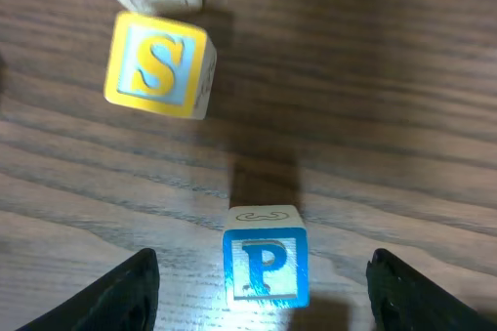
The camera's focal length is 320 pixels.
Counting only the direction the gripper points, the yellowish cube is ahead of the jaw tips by 0.037 metres.
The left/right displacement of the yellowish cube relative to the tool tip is 0.032 metres to the left.
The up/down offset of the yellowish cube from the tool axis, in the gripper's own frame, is 0.055 metres up.
